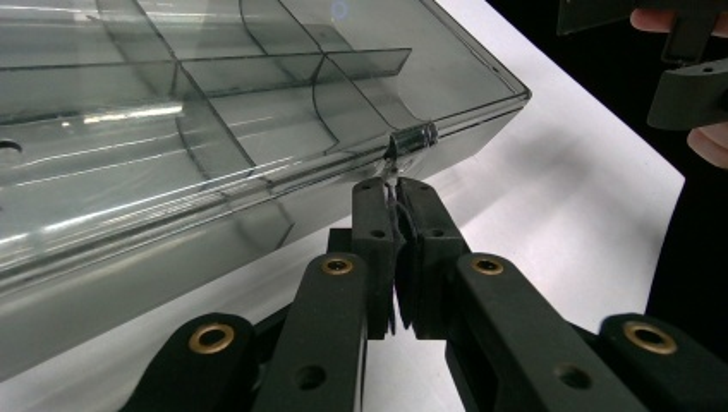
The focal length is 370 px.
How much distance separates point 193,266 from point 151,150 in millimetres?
57

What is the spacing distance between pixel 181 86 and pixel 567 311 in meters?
0.178

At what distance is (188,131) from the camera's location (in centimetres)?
12.3

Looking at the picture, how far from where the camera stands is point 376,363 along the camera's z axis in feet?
0.362

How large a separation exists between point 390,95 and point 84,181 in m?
0.146

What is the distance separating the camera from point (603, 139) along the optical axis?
0.342 m

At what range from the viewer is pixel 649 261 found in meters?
0.237

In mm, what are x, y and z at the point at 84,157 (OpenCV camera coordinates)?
(-80, -14, 106)

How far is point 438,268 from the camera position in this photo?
75 mm

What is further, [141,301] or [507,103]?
[507,103]

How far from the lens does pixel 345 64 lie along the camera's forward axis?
0.166 m

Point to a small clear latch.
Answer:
(414,138)

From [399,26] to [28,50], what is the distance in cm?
14.8

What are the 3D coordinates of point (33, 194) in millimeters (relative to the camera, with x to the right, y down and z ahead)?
(-84, -3, 93)

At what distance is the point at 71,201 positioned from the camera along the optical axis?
0.097 m

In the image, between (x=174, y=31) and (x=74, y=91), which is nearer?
(x=74, y=91)

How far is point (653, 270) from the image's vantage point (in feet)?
0.761
